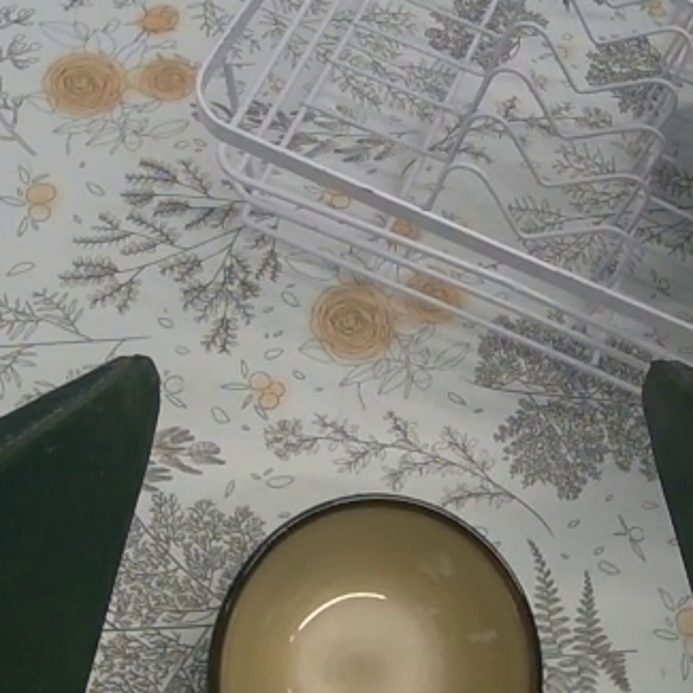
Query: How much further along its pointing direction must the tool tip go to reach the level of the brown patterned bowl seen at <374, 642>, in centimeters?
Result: roughly 1.9 centimeters
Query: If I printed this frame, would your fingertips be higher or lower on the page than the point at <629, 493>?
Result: higher
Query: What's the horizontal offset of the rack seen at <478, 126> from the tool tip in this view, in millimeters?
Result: right: 38 millimeters
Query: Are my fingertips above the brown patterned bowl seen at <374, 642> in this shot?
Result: yes
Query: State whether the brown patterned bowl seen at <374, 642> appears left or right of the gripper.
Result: left
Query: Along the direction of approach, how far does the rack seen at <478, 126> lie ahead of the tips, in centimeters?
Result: roughly 26.9 centimeters
